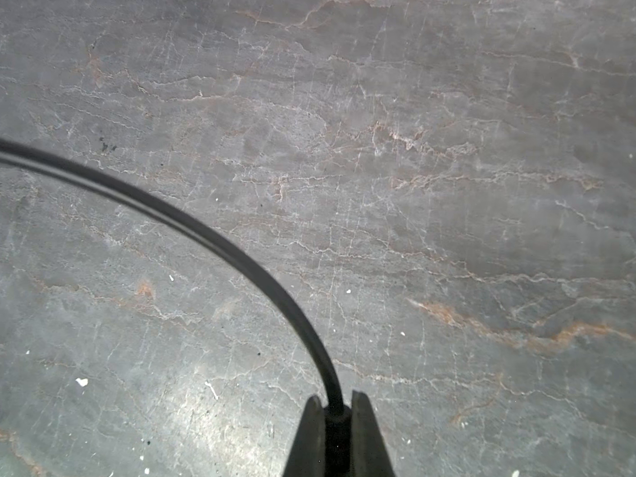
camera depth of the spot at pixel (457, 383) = 8 inches
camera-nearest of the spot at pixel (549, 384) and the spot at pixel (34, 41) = the spot at pixel (549, 384)
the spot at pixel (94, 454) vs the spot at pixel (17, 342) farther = the spot at pixel (17, 342)
